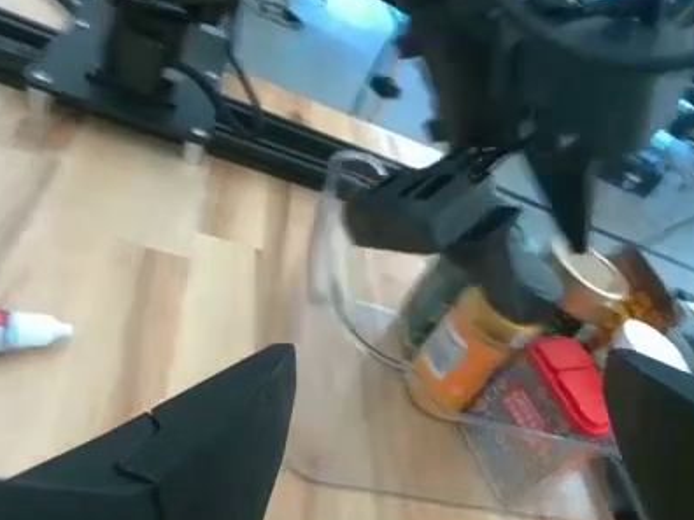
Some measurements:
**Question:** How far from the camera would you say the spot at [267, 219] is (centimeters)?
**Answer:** roughly 44.4 centimeters

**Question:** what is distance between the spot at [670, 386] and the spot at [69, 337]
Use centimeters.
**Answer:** roughly 28.9 centimeters

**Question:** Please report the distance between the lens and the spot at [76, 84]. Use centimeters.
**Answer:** roughly 42.6 centimeters

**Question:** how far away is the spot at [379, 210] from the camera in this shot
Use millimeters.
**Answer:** roughly 222 millimeters

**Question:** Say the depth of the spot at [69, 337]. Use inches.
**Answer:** roughly 11.8 inches

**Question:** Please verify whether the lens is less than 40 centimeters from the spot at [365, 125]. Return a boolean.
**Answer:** false

